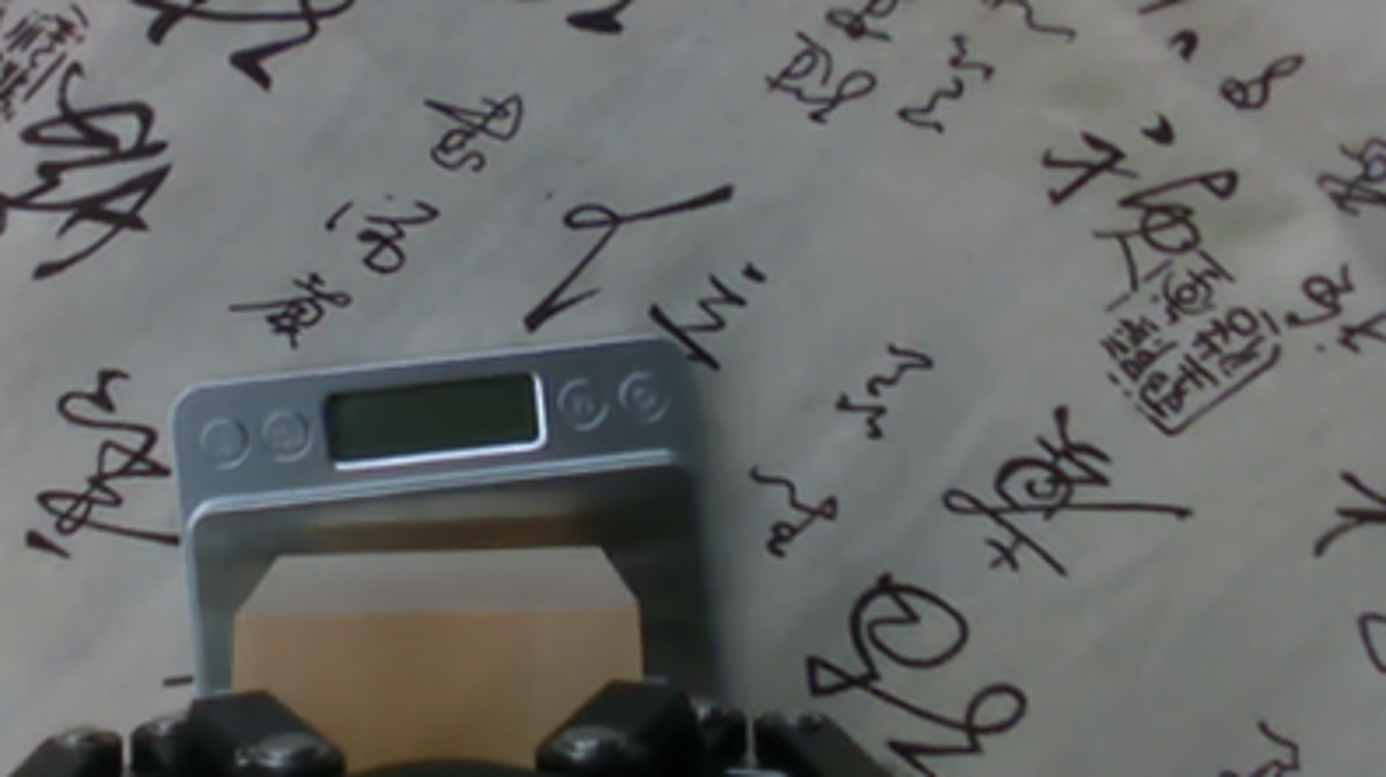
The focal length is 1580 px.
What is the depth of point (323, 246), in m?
0.32
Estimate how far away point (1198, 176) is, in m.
0.30
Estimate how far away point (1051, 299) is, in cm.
32.1
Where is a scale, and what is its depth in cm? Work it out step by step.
Pixel: (484, 453)
Edge pixels: (184, 549), (700, 513)
Span in pixels = sqrt((700 - 184)**2 + (549 - 513)**2) = 517 px
True span ~ 10.1 cm
Depth = focal length * true span / span in pixels = 1580 * 10.1 / 517 = 30.9 cm
